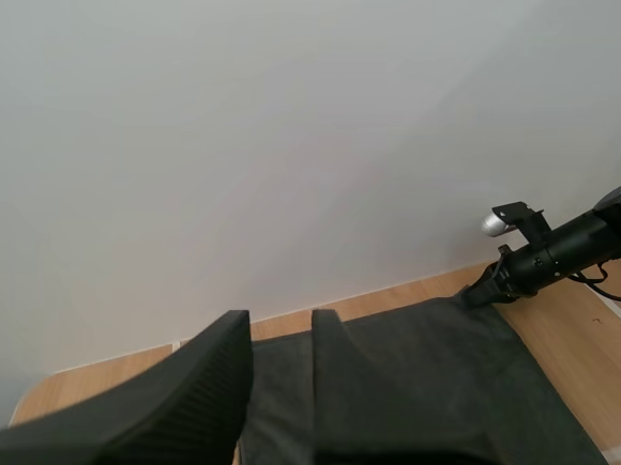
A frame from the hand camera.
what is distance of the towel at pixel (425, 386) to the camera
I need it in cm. It's roughly 52.0 cm from the lens.
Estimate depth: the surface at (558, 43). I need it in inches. Approximately 18.2 in.
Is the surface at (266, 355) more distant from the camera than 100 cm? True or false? false
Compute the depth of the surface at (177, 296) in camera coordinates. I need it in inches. Somewhere near 22.6 in.
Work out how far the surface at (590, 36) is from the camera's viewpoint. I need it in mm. 465 mm from the camera.
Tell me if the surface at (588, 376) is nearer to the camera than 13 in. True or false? false
